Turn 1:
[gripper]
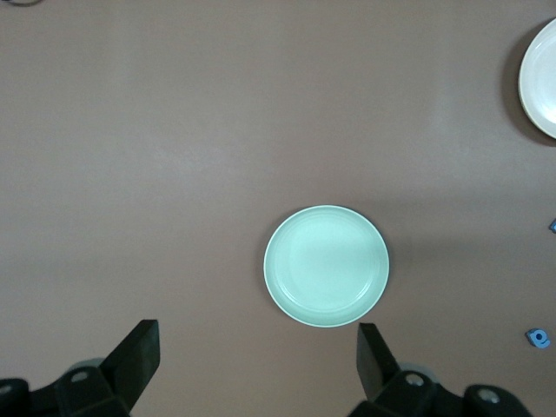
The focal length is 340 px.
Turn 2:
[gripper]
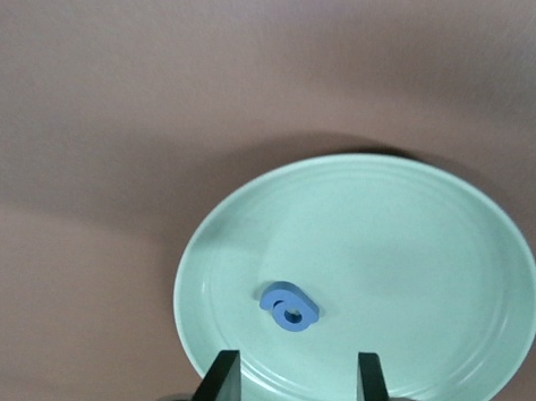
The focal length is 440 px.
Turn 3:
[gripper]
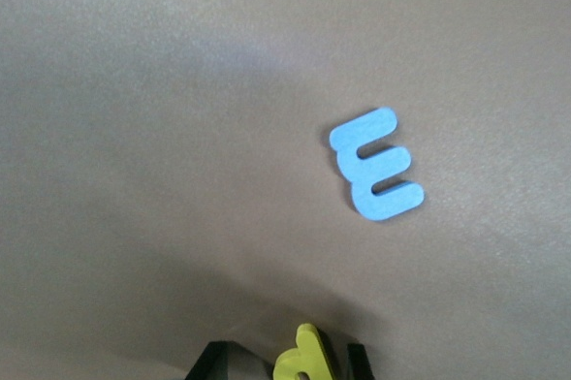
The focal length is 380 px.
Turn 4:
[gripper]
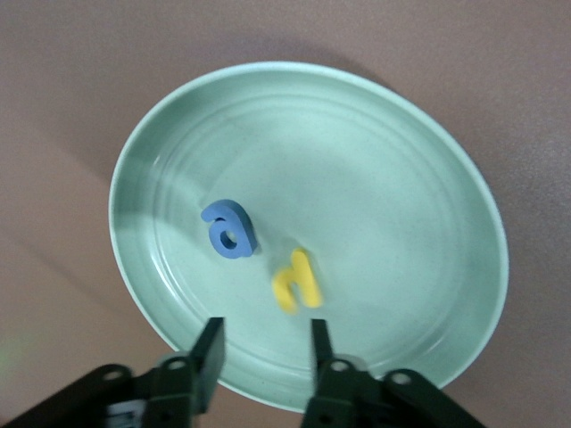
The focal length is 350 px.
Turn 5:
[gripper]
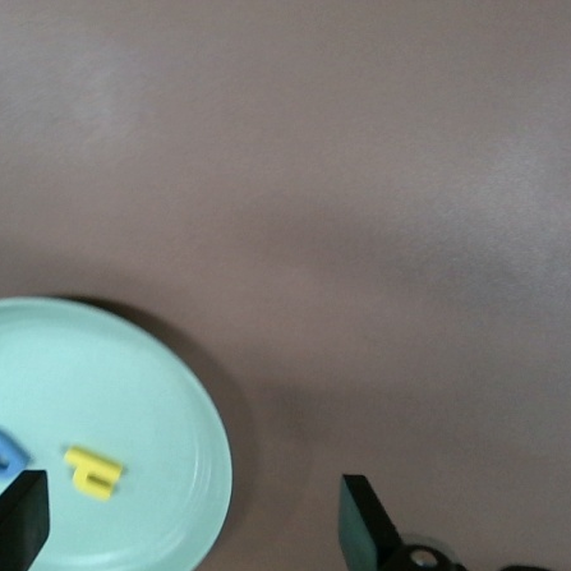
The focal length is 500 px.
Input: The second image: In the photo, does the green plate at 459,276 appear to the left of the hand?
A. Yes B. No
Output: B
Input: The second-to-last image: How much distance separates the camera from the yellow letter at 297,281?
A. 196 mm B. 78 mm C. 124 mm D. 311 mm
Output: A
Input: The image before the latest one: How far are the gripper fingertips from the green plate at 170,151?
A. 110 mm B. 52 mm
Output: A
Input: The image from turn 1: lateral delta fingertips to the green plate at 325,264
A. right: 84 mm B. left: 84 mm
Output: A
